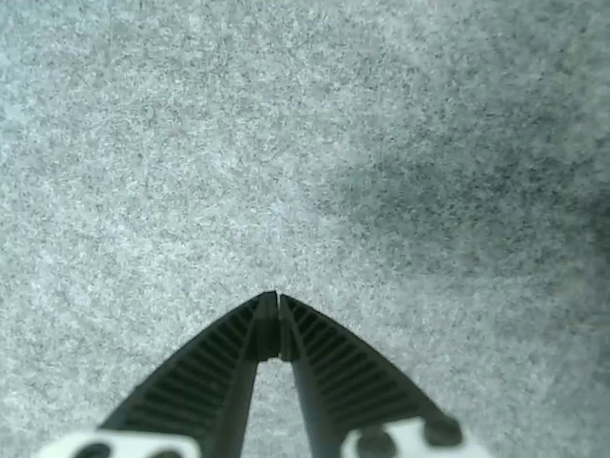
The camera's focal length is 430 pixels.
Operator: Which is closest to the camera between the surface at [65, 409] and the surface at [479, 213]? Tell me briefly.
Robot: The surface at [479, 213] is in front.
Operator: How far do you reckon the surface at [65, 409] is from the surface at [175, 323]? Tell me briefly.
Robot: Somewhere around 7.6 cm.
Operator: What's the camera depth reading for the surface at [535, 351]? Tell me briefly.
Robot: Its depth is about 17.9 cm.
